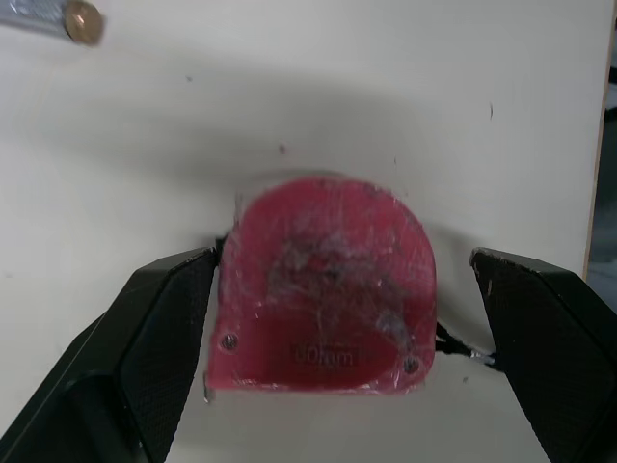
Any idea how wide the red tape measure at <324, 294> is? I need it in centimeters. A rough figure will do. 5 cm
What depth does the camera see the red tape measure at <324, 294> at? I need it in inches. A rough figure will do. 4 in
